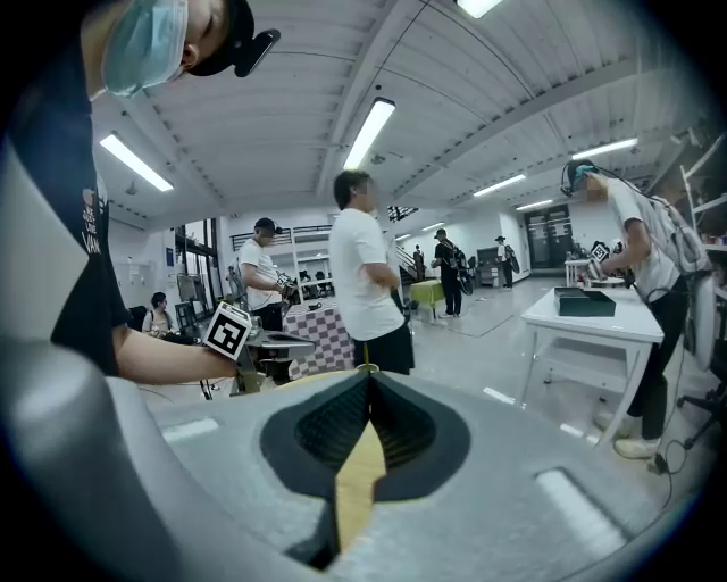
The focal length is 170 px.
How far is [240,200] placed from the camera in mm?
2841

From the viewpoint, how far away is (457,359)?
67.69 inches

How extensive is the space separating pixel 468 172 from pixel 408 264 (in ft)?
10.40

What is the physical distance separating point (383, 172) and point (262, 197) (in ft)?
8.31

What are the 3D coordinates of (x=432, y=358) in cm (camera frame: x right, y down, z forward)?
(78.4, 84.5, 186.8)

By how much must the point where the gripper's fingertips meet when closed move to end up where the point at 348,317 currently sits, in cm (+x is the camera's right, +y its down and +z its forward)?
(-9.0, 11.2, 81.0)

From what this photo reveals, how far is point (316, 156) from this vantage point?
223.4cm

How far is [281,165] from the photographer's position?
2.26 m

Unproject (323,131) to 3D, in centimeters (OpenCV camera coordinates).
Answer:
(-55.7, -203.1, 173.4)

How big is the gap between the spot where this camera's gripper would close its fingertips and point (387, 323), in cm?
77.9

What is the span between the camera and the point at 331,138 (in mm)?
1714

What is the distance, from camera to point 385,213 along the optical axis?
4053mm

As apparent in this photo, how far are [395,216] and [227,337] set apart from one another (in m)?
6.05

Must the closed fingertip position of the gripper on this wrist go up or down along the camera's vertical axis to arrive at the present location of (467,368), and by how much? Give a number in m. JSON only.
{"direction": "down", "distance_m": 0.787}

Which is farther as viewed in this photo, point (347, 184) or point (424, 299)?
point (424, 299)

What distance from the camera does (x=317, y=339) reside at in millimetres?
1599

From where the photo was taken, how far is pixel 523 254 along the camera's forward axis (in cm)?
478.5

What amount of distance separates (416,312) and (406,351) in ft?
10.27

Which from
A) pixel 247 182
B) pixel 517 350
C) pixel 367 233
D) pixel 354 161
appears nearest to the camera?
pixel 367 233

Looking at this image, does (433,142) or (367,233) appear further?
(433,142)

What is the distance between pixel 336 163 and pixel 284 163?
869mm

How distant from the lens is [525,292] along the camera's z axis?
3.56 metres

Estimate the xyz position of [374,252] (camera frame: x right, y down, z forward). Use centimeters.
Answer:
(3.8, -15.7, 77.0)

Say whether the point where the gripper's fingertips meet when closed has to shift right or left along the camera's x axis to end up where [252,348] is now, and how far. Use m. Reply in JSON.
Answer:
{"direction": "left", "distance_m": 0.186}

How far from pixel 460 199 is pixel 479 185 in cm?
80.6

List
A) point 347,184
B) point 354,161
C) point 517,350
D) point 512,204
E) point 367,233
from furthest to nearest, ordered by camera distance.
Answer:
point 512,204 > point 354,161 > point 517,350 > point 347,184 > point 367,233

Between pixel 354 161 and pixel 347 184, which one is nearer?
pixel 347 184
